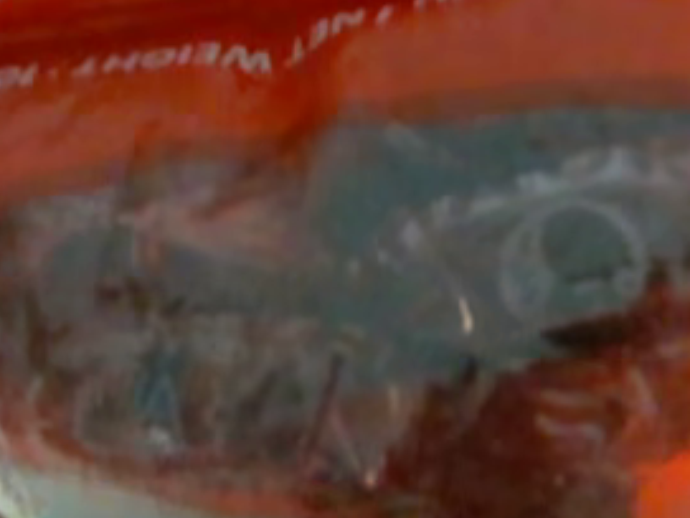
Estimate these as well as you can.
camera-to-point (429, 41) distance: 11.9 centimetres
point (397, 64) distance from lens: 12.1 centimetres
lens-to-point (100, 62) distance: 13.5 centimetres
